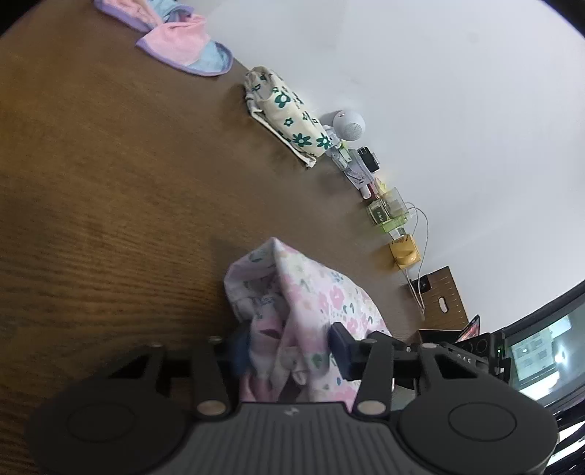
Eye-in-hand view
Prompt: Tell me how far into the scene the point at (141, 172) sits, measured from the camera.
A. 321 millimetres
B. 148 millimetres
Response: B

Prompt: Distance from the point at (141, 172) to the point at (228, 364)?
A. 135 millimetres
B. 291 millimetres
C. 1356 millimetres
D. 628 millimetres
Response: A

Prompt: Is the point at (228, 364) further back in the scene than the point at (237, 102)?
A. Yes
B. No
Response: B

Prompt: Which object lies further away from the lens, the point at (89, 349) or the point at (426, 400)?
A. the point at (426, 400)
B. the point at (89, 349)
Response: B

